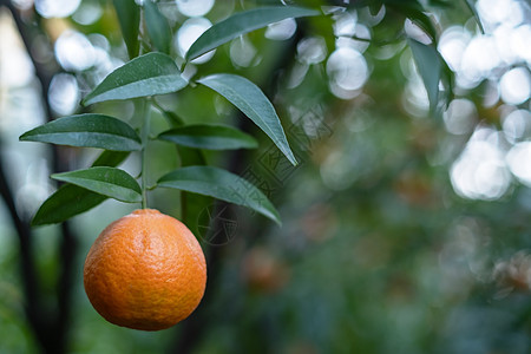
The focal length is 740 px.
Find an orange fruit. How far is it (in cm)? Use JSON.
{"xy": [145, 271], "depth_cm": 37.1}
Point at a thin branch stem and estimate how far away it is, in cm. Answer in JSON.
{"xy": [145, 149], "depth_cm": 40.1}
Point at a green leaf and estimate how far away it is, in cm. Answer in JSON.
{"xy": [243, 26], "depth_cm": 38.3}
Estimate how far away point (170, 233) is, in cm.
38.5
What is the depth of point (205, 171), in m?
0.403
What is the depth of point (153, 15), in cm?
41.6
